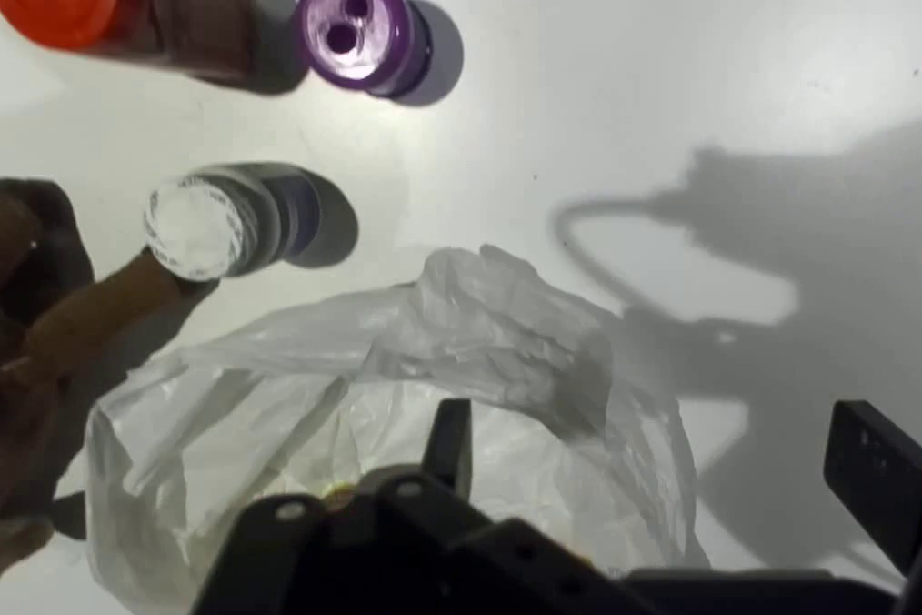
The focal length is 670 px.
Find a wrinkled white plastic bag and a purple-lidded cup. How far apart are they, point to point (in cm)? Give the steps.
Wrinkled white plastic bag: pixel (291, 406), depth ~ 32.5 cm
Purple-lidded cup: pixel (364, 39), depth ~ 25.8 cm
Offset across the image ~ 15.8 cm
Depth offset = 32.5 - 25.8 = 6.7 cm
Distance = sqrt(offset across the image**2 + depth offset**2) = sqrt(15.8**2 + 6.7**2) = 17.2 cm
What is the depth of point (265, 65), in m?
0.318
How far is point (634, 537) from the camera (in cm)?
33.1
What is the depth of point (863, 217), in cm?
32.9
